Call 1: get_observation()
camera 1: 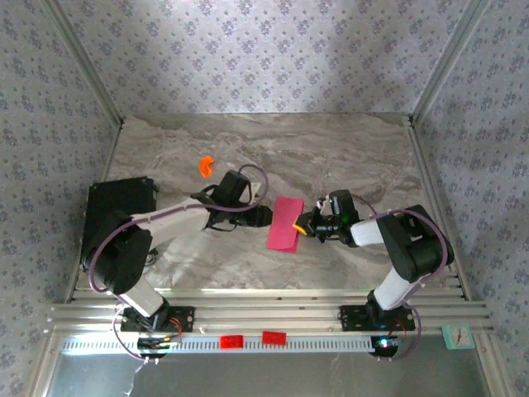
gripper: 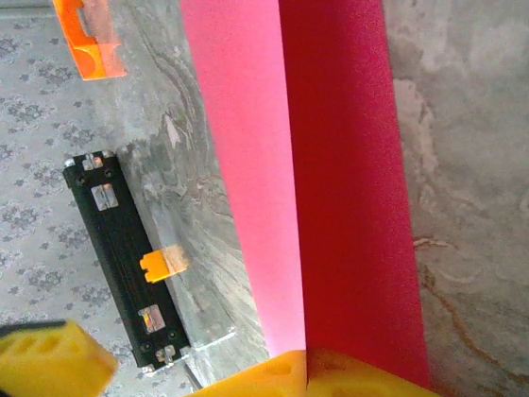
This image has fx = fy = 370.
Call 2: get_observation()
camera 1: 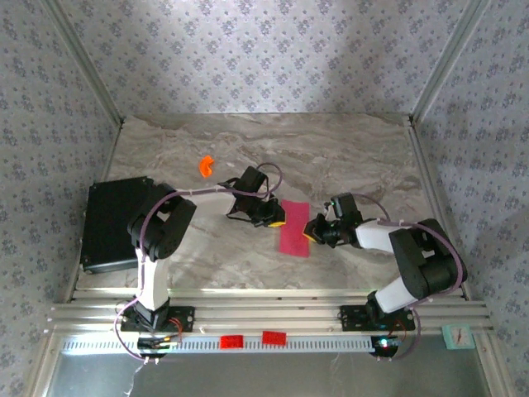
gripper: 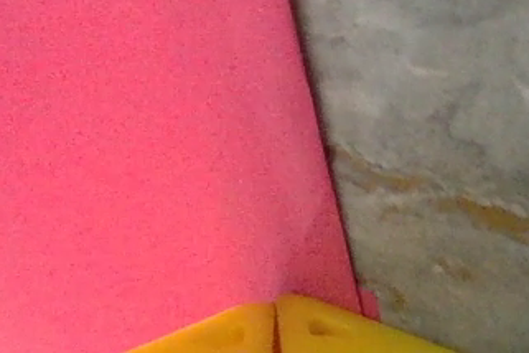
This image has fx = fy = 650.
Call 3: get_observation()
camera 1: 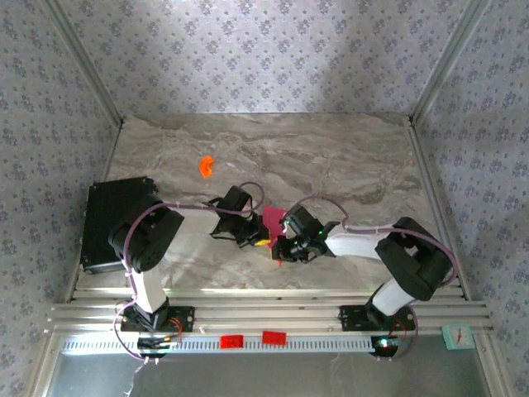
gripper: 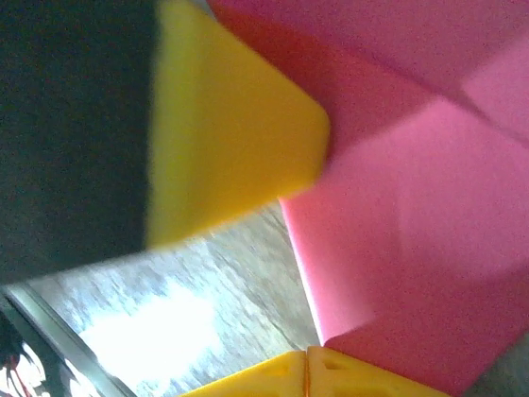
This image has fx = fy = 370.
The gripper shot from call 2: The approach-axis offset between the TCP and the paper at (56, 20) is 20 mm.
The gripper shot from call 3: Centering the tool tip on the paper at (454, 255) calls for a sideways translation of 26 mm right.
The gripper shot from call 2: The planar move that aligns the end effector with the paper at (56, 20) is 33 mm left and 40 mm up.
